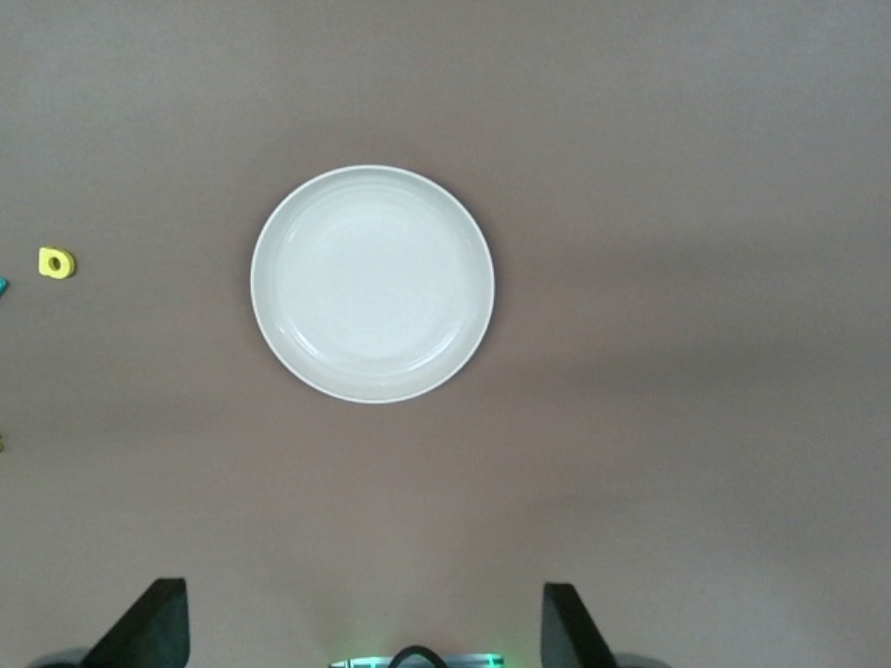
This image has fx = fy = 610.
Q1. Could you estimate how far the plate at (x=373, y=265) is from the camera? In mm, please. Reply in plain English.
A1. About 502 millimetres.

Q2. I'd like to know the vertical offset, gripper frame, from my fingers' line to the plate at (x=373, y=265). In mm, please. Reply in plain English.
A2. The plate at (x=373, y=265) is 112 millimetres up.

